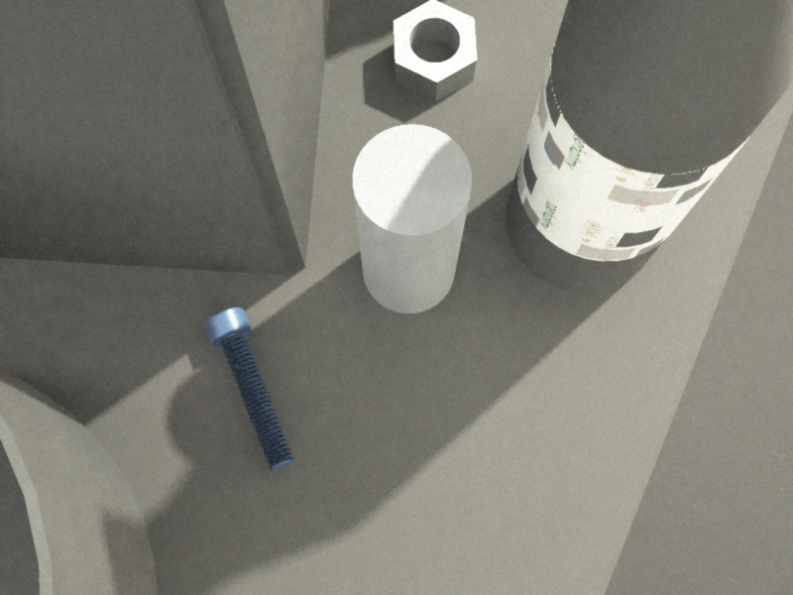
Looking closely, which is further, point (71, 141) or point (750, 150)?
point (750, 150)

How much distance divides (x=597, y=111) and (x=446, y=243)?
0.073 m

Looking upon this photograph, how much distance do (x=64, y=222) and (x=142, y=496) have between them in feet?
0.335

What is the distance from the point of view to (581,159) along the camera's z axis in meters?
0.268

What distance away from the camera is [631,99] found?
0.231 m

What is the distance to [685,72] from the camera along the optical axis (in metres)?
0.220

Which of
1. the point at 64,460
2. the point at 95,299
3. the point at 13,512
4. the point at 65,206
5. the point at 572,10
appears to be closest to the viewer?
the point at 572,10

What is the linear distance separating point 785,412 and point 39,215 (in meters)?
1.068

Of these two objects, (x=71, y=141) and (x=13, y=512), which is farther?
(x=13, y=512)

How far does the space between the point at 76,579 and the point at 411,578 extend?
0.426ft

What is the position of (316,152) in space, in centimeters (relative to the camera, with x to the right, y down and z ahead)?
(-3.2, -5.8, 38.4)

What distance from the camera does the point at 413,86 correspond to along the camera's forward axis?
38.7 cm

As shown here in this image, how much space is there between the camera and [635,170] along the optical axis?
25.8cm

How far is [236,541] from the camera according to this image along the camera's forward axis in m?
0.343

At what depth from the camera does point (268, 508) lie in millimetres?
346

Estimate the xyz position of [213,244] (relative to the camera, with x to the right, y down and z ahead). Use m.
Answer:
(-0.065, -0.019, 0.339)

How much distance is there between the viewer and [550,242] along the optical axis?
1.091 feet

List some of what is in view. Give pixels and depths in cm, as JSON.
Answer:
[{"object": "cylinder", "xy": [410, 215], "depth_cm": 28.2}]
